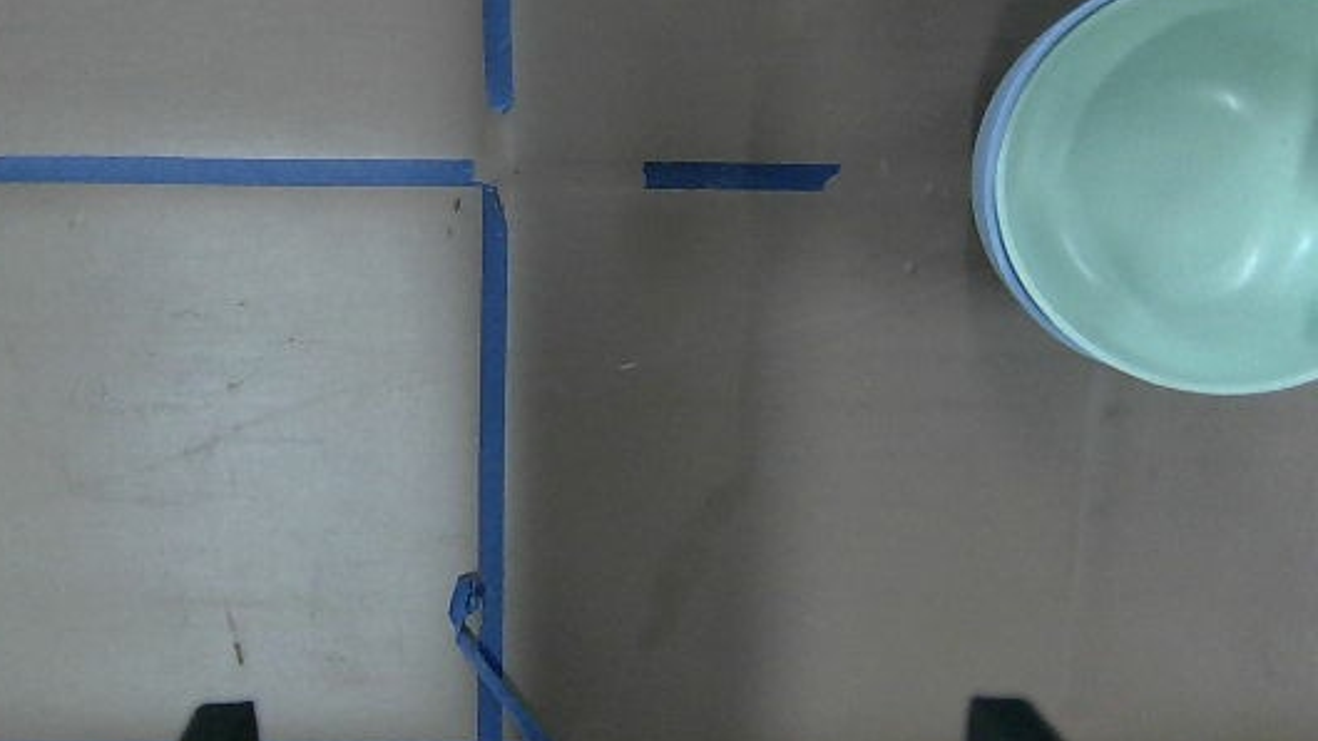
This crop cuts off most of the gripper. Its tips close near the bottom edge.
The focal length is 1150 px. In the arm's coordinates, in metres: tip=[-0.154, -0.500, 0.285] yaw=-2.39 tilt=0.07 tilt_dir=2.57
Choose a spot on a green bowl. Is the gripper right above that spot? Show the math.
Green bowl: at (1160, 145)
Where the gripper would land: (548, 318)
Offset right in the image ≈ 0.228 m
Offset up in the image ≈ 0.065 m
Image right, in the arm's axes = (cos(yaw), sin(yaw)) = (cos(-2.39), sin(-2.39)) = (-0.731, -0.683)
Image up, in the arm's axes = (-sin(yaw), cos(yaw)) = (0.683, -0.731)
Move = offset right × image right + offset up × image up = 0.228 × (-0.731, -0.683) + 0.065 × (0.683, -0.731) = (-0.122, -0.203) m
Goal = tip + move = (-0.154, -0.500) + (-0.122, -0.203) = (-0.276, -0.703) m
Distance to move = √((-0.122)² + (-0.203)²) = 0.237 m
Lined up (within 0.02 m)? 0.237 ≥ 0.02, so no
